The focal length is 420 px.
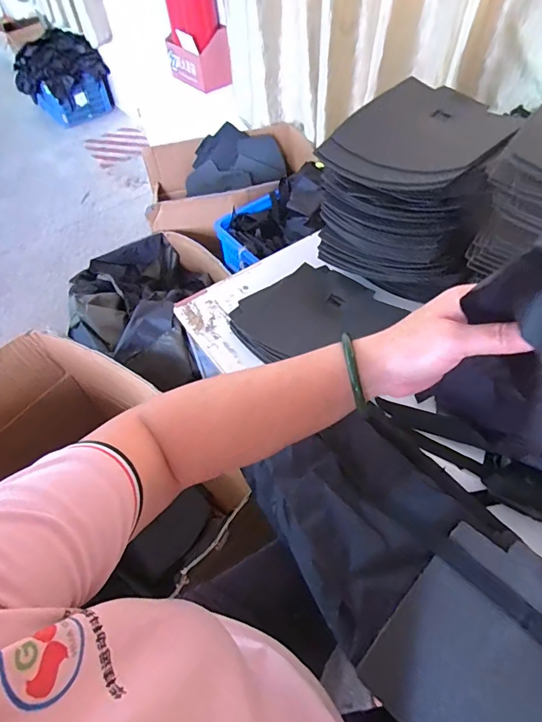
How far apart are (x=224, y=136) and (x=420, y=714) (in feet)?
5.25

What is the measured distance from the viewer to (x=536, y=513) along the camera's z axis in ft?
1.62

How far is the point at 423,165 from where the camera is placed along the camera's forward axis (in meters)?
0.65

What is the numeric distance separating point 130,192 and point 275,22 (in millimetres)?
1330

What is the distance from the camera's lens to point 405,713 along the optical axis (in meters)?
0.39

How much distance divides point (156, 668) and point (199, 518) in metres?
0.83

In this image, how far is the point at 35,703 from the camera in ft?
0.59

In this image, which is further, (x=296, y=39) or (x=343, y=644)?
(x=296, y=39)

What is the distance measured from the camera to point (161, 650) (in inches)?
9.74

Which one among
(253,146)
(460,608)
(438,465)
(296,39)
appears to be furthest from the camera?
(253,146)

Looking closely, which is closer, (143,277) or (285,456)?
(285,456)

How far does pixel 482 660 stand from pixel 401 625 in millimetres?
74

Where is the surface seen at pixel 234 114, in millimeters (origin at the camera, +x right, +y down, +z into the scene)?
(-147, -991, 1654)

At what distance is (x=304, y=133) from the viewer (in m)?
1.51

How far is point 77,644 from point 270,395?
195mm

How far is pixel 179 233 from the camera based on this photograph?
53.89 inches

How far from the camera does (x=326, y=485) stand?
20.50 inches

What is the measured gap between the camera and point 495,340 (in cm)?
27.9

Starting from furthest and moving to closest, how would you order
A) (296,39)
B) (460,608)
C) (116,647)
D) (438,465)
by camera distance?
(296,39) → (438,465) → (460,608) → (116,647)

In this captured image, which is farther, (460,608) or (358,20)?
(358,20)

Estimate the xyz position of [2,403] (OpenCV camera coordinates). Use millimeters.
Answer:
(-652, 103, 997)

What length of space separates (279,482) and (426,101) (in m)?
0.62

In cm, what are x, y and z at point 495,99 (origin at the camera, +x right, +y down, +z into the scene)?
(51.3, -60.2, 96.1)
